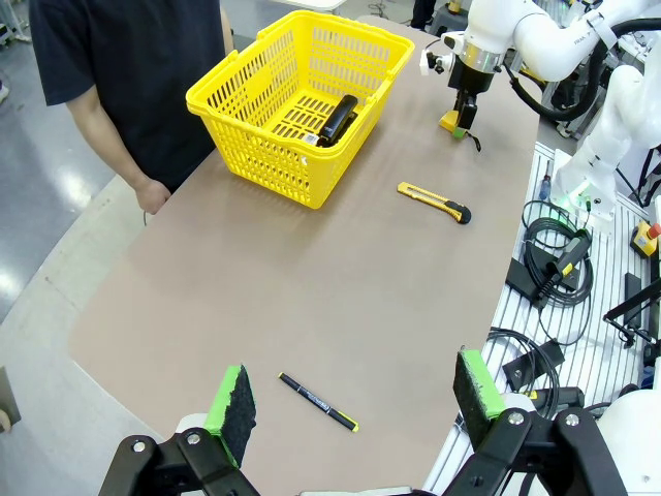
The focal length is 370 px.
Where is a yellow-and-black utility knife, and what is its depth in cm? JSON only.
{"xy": [450, 207], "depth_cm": 65.0}
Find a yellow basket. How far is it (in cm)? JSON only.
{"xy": [272, 93], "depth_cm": 68.5}
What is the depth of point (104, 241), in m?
1.566
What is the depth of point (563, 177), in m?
0.882
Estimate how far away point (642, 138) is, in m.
0.561
